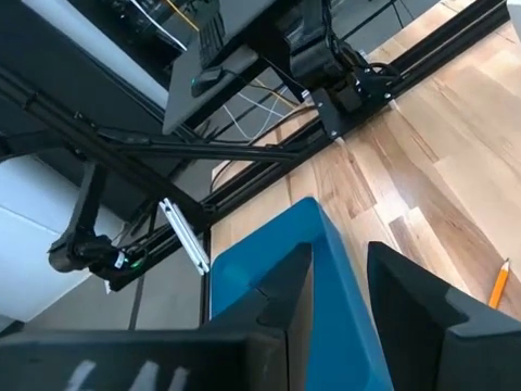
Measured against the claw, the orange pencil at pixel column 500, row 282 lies right.
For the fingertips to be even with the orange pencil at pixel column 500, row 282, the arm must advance 19.2 centimetres.
